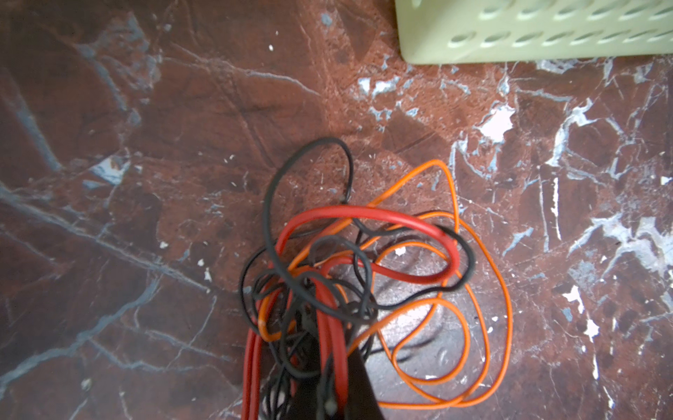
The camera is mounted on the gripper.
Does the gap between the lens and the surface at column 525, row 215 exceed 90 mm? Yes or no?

yes

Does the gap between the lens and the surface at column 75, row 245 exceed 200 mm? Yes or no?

no

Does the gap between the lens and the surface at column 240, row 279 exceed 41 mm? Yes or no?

yes

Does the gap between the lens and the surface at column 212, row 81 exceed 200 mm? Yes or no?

no

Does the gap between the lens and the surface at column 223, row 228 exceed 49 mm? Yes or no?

yes

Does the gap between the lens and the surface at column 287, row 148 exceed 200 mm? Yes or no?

no

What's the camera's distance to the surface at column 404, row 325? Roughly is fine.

approx. 115 mm

